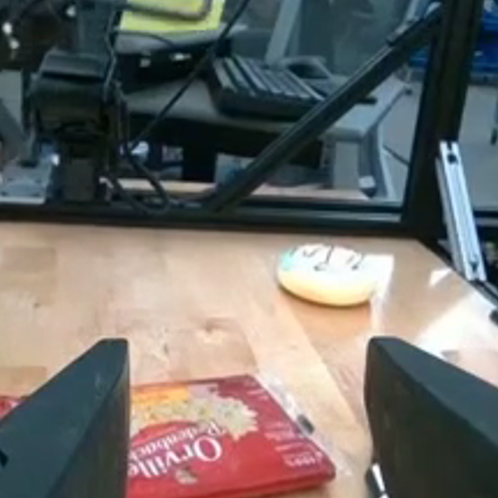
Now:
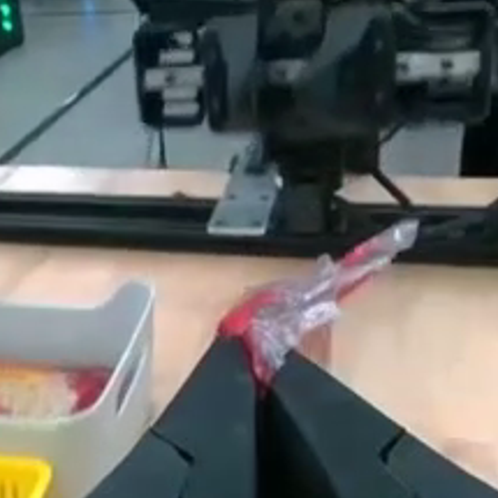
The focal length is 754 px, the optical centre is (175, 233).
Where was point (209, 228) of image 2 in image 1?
out of view
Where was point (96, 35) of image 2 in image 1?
out of view
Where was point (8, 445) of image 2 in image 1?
out of view
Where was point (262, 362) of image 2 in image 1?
on the gripper
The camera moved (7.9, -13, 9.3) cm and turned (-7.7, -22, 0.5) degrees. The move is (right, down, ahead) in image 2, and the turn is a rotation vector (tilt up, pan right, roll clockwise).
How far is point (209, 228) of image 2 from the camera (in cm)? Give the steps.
Match in image 1: out of view, so can't triangulate
Depth by eye ≈ 64.1 cm
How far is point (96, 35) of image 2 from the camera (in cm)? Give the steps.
Match in image 1: out of view, so can't triangulate
Depth by eye ≈ 506.4 cm
